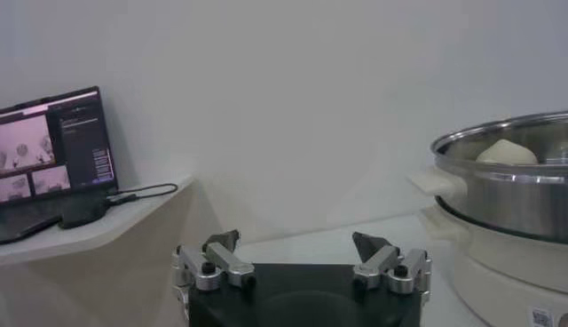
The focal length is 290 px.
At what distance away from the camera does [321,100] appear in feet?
2.151

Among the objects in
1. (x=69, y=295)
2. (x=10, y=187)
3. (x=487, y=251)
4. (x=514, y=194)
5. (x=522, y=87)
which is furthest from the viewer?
(x=69, y=295)

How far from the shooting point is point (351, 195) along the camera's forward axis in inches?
26.83

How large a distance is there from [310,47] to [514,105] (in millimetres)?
460

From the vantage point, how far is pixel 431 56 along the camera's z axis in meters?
0.626

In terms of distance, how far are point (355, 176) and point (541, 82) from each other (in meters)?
0.438

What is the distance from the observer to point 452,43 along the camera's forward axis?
2.031 feet

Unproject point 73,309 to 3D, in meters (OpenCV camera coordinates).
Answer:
(-0.571, 0.382, 0.785)

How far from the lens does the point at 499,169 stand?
0.940 ft

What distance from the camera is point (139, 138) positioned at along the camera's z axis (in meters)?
0.701

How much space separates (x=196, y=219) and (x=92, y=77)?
1.372ft

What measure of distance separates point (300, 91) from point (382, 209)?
0.328m

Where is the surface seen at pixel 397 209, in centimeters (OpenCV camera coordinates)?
(26.3, 9.5, 67.9)

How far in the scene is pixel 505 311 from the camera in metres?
0.326

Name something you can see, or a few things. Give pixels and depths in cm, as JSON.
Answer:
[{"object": "steamer", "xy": [515, 192], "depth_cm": 27.8}]

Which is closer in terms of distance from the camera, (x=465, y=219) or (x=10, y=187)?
(x=465, y=219)

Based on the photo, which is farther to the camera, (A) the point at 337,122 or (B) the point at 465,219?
(A) the point at 337,122

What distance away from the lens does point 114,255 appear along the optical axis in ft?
2.462
